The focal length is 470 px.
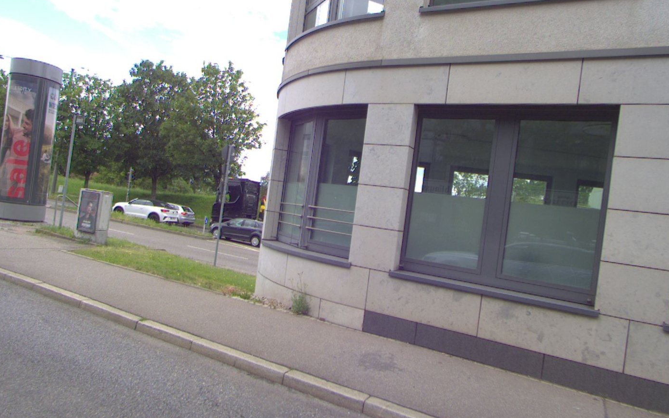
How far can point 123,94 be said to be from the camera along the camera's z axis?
134ft

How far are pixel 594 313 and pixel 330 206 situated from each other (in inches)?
132

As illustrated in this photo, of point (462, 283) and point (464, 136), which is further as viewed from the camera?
point (464, 136)

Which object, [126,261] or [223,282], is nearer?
[126,261]

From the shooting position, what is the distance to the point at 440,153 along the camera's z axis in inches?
419

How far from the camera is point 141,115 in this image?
39.9 metres

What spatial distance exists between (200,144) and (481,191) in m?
32.2

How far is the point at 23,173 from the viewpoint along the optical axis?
1390 centimetres

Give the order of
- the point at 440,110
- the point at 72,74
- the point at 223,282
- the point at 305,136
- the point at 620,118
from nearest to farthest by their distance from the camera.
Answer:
the point at 620,118 < the point at 440,110 < the point at 305,136 < the point at 223,282 < the point at 72,74

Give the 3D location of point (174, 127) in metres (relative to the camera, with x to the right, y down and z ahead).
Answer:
(-11.76, -5.80, 34.15)

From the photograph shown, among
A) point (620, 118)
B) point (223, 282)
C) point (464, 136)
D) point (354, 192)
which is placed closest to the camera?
point (620, 118)

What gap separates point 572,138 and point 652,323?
3504 mm

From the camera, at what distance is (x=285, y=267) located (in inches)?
269

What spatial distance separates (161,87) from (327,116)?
4090 centimetres

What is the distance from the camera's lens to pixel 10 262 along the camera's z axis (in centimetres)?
715

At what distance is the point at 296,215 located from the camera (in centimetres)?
718

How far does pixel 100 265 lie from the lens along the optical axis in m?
8.00

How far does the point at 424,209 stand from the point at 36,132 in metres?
13.3

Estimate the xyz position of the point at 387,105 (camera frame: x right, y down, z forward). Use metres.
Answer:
(0.66, -1.24, 5.95)

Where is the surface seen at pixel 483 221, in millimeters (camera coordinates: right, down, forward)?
(1701, 140, 5533)

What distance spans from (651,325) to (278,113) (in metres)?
5.71

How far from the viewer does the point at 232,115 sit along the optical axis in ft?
116

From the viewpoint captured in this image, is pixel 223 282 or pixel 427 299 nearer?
pixel 427 299
